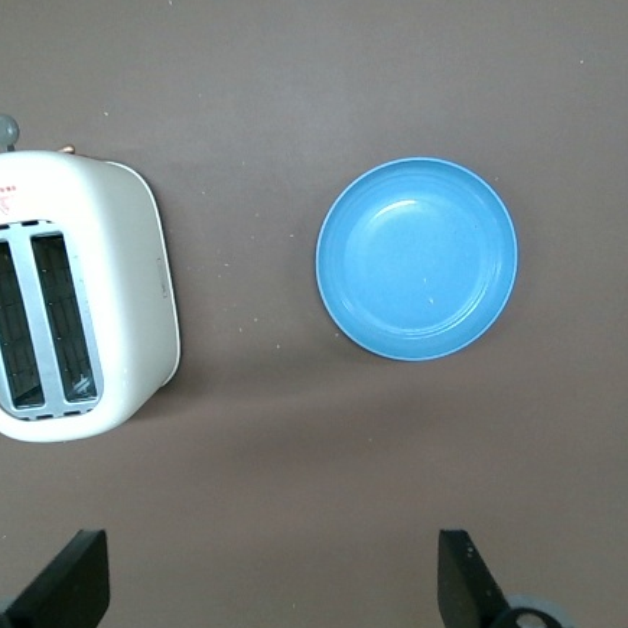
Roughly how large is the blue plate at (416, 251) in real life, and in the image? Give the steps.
Physical size ≈ 19.9 cm
Edge pixels: (416, 158), (416, 360)
Apparent size = 360 - 158 = 202 px
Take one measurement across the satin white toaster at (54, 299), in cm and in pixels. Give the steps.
Physical size ≈ 21.6 cm
Edge pixels: (36, 151), (72, 438)
Apparent size = √((72 - 36)² + (438 - 151)²) = 289 px
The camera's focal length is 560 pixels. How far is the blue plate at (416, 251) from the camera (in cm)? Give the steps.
Distance = focal length × physical size / apparent size = 560 × 19.9 / 202 = 55.2 cm
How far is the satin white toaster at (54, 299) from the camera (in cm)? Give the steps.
Distance = focal length × physical size / apparent size = 560 × 21.6 / 289 = 41.9 cm
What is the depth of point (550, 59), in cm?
53.6
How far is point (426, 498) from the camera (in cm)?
62.3
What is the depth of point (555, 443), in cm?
61.2
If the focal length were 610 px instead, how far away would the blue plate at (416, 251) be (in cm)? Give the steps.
Distance = focal length × physical size / apparent size = 610 × 19.9 / 202 = 60.1 cm
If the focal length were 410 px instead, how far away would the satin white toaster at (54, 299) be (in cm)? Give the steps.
Distance = focal length × physical size / apparent size = 410 × 21.6 / 289 = 30.6 cm
